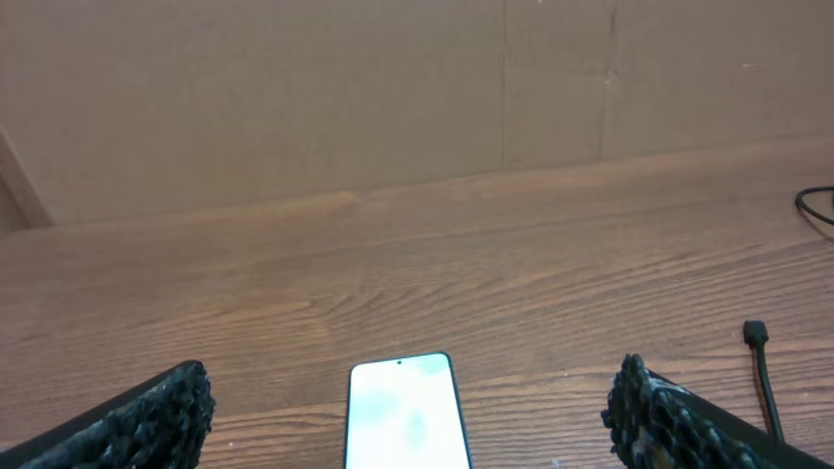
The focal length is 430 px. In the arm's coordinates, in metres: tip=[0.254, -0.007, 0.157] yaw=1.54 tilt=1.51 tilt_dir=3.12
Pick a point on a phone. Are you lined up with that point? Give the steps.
Phone: pixel (407, 430)
Where the gripper would land, going straight down: below the picture
Gap right in the picture ≈ -0.020 m
Gap up in the picture ≈ 0.107 m
Picture right, in the arm's axes = (cos(yaw), sin(yaw)) = (cos(1.54), sin(1.54)) = (0.031, 1.000)
Picture up, in the arm's axes = (-sin(yaw), cos(yaw)) = (-1.000, 0.031)
Move = gap right × picture right + gap up × picture up = -0.020 × (0.031, 1.000) + 0.107 × (-1.000, 0.031) = (-0.108, -0.017) m
Goal = tip + move = (0.254, -0.007) + (-0.108, -0.017) = (0.146, -0.024) m
Distance to move = √((-0.108)² + (-0.017)²) = 0.109 m
Lined up (within 0.02 m)? 0.109 ≥ 0.02, so no
